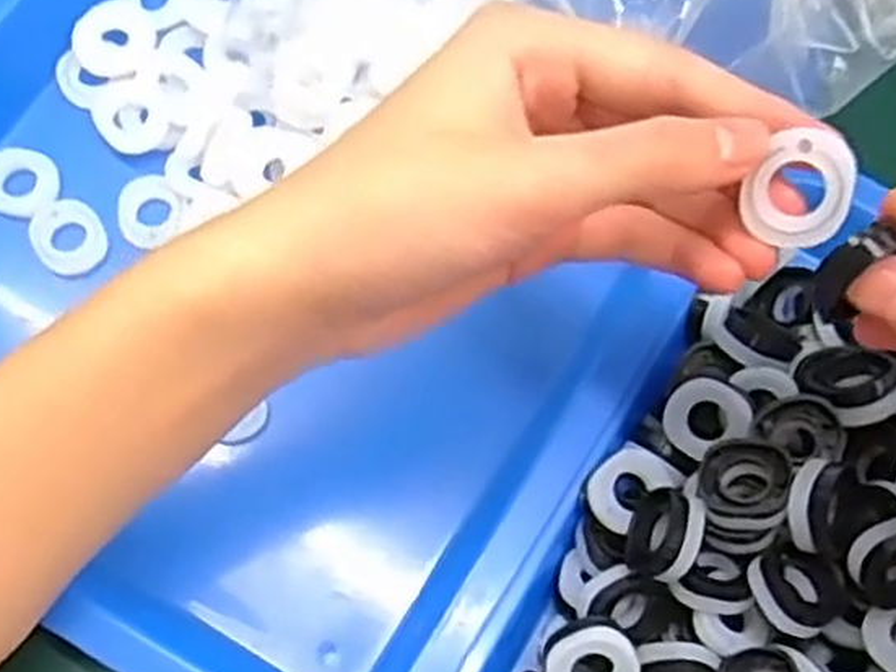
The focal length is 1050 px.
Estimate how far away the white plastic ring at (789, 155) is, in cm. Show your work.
Endpoints: (794, 127), (794, 252)
True size ≈ 2.9 cm
Size in the image = 252 − 127 = 125 px
Distance from the camera = focal length × true size ÷ size in the image = 1050 × 2.9 ÷ 125 = 24.4 cm
